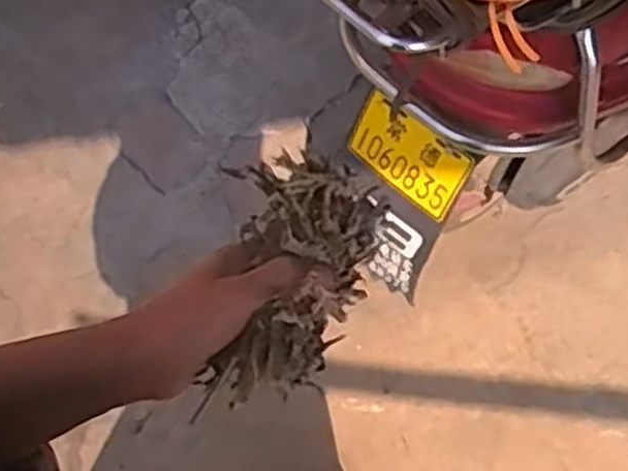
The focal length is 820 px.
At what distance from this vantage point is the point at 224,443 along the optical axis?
4.569 ft

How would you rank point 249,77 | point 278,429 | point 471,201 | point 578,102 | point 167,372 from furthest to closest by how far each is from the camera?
point 249,77 > point 471,201 > point 278,429 > point 578,102 > point 167,372

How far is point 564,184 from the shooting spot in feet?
4.346

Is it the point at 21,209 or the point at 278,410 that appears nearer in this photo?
the point at 278,410

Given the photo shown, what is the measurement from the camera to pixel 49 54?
5.960ft

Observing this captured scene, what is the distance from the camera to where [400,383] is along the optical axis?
1.447 m

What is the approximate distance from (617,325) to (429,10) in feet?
2.756

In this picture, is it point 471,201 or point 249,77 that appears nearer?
point 471,201

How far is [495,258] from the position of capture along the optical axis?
1.548 metres

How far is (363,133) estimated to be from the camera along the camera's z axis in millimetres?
1256

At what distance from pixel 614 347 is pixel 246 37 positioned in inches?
37.67

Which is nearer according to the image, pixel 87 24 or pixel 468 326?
pixel 468 326

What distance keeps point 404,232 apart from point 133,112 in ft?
2.312

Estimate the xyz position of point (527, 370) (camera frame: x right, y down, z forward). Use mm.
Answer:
(379, 239, 1448)

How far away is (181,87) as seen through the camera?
1.687m

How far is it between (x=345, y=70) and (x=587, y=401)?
0.787 meters

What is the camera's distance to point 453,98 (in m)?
1.091

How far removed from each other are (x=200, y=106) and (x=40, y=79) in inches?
13.17

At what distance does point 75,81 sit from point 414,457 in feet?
3.429

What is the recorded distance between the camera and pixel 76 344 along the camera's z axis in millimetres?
455

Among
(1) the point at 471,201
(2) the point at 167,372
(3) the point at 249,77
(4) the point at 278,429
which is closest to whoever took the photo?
(2) the point at 167,372

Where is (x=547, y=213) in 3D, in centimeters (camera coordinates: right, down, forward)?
(45.0, -4.3, 156.7)

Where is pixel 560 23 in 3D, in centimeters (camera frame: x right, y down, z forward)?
(28.8, -24.8, 95.3)
